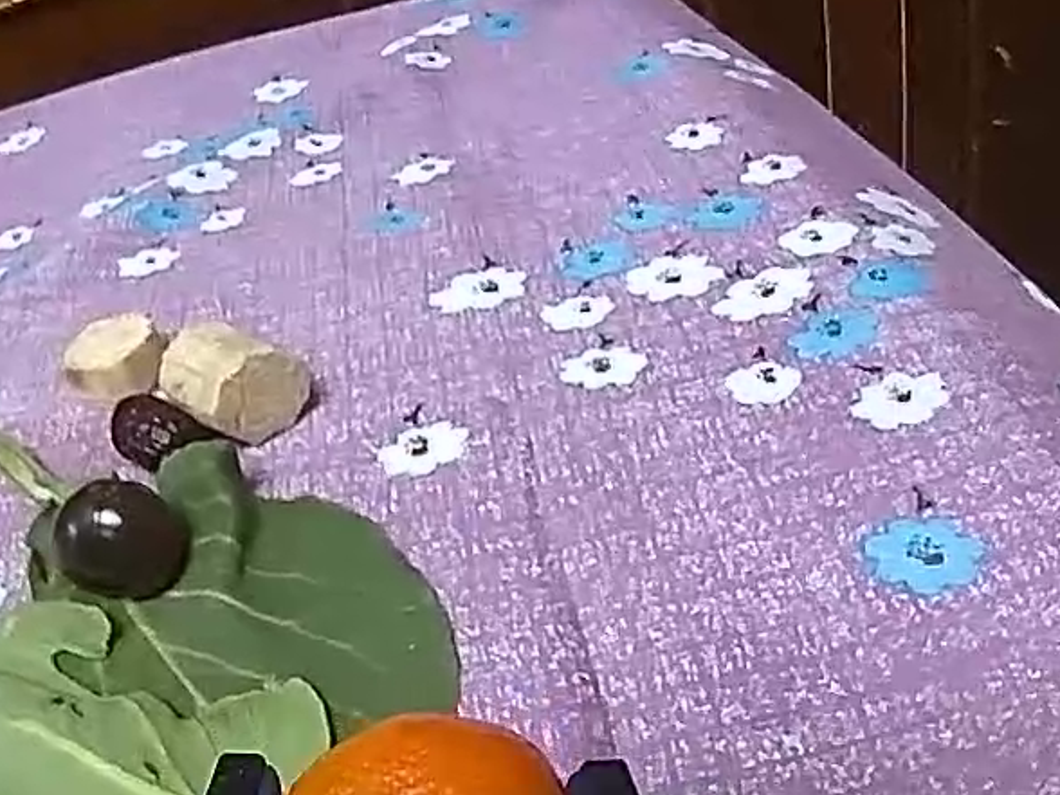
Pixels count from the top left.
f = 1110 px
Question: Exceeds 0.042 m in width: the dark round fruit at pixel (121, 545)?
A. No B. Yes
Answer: A

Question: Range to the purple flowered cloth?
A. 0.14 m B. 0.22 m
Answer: B

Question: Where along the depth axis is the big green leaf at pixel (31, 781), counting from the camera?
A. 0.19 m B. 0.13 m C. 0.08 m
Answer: A

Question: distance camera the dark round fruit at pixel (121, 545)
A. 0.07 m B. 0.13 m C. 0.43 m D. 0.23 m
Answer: D

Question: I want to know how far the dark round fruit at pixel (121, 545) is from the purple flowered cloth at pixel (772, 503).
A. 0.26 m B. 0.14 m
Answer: B

